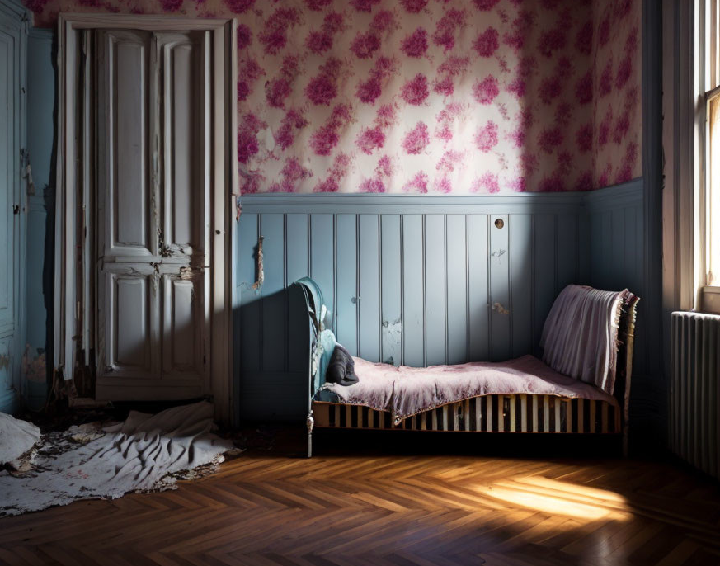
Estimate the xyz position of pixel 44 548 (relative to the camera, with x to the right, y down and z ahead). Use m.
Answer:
(-1.07, 0.90, 1.86)

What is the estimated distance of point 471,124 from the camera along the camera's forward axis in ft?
11.5

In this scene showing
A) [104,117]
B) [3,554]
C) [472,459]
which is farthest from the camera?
[104,117]

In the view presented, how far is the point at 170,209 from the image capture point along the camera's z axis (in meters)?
3.42

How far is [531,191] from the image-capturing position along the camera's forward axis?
3.52 meters

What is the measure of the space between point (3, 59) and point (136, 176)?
98 cm

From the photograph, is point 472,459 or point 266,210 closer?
point 472,459

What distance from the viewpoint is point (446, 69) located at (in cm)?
348

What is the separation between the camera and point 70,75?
3376 mm

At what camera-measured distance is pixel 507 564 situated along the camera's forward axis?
1.73 m

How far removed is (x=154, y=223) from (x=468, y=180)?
2.00 metres

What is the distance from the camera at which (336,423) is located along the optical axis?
9.17ft

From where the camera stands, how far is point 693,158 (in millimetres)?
2598

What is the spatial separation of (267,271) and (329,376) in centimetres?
93

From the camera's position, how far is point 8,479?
2.45 meters

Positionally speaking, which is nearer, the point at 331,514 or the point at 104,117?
the point at 331,514

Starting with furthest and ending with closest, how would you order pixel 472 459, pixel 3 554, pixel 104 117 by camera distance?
pixel 104 117 → pixel 472 459 → pixel 3 554

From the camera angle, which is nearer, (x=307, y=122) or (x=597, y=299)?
(x=597, y=299)

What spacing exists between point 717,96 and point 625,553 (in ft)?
6.70

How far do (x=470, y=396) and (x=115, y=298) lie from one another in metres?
2.24

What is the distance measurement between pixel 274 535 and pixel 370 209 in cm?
208

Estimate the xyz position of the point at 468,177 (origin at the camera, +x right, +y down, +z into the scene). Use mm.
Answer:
(699, -675, 3507)

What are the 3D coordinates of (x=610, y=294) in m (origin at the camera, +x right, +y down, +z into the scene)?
(1.30, 0.06, 2.83)
